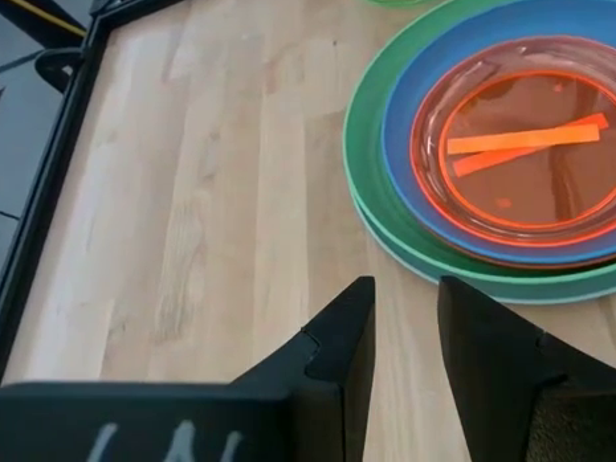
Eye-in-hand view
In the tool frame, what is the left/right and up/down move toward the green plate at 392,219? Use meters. Right 0.005 meters, down 0.033 meters.
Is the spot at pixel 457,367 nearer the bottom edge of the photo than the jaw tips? Yes.
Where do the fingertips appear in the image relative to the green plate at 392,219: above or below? Below.
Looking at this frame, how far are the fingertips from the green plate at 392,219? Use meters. About 0.168 meters.
